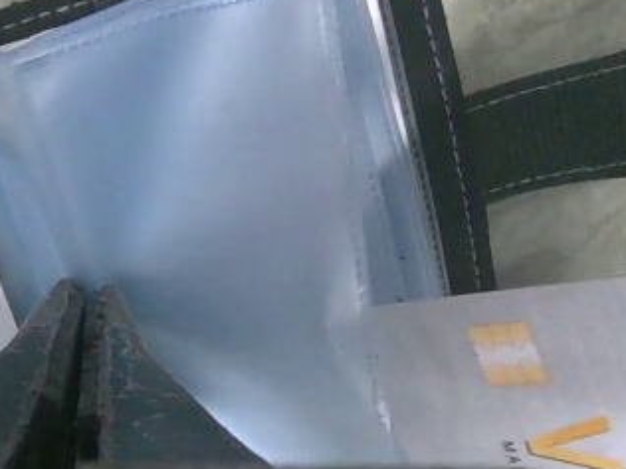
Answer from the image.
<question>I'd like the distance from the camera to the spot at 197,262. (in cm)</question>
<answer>14.4 cm</answer>
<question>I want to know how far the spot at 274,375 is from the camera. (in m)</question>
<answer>0.155 m</answer>
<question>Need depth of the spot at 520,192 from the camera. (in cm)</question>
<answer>16.9 cm</answer>
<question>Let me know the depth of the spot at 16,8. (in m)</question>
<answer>0.130 m</answer>
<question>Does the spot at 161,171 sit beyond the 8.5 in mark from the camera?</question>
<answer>no</answer>
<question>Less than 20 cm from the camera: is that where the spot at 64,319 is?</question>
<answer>yes</answer>
